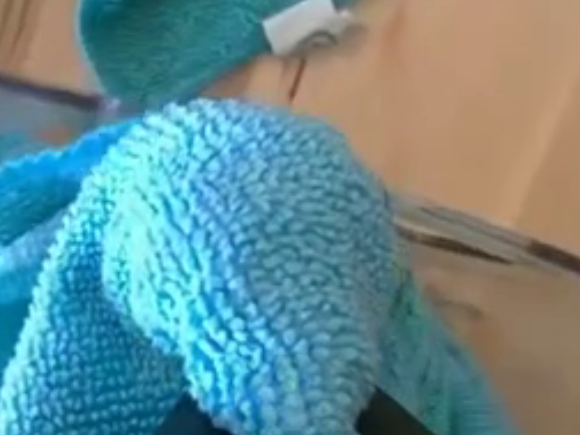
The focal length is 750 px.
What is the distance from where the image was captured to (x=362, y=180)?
0.106 m

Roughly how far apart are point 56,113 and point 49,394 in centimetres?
12.1

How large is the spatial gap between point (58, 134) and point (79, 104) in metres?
0.010

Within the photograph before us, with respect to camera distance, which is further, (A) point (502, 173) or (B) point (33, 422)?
(A) point (502, 173)

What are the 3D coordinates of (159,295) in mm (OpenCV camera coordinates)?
(-16, 10, 89)

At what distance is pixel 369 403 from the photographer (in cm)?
8.7

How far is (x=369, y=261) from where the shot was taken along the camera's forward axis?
0.099m

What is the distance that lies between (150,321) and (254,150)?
0.026 metres

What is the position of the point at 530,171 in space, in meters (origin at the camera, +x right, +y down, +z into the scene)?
(0.069, -0.013, 0.228)

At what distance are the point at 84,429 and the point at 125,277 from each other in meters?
0.021

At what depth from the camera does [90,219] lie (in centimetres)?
10.1

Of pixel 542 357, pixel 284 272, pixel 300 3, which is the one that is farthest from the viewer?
pixel 542 357

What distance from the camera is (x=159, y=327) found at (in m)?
0.089

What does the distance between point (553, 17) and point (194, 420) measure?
0.611 ft

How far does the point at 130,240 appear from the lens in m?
0.095

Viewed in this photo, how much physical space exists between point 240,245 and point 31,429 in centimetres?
3.7

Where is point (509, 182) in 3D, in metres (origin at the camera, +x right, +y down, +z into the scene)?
(0.063, -0.010, 0.227)

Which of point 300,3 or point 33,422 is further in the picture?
point 300,3

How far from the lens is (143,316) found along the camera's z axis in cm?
9.1

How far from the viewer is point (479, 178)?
226mm

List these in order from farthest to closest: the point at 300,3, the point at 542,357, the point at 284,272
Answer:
the point at 542,357, the point at 300,3, the point at 284,272

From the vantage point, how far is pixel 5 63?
0.657ft

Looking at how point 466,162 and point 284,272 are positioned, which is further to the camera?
point 466,162
